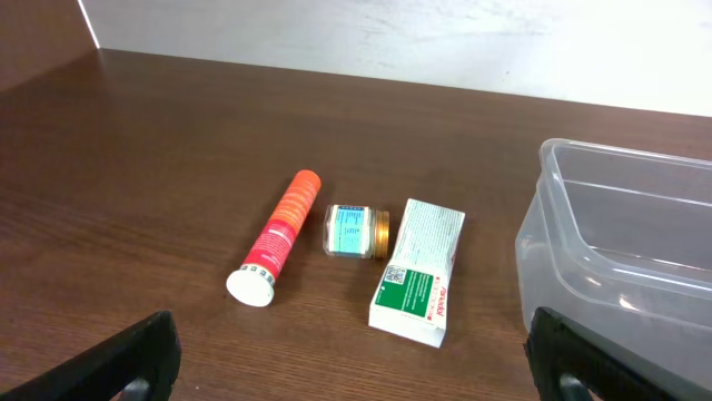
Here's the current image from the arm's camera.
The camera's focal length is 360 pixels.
**please estimate depth for the point at (402, 319)
[A] 87cm
[B] 46cm
[C] 24cm**
C

**Which one's nearer, the point at (82, 216) or the point at (694, 118)?
[A] the point at (82, 216)
[B] the point at (694, 118)**
A

**How far back from the lens is the point at (338, 199)?
[A] 36cm
[B] 17cm**
A

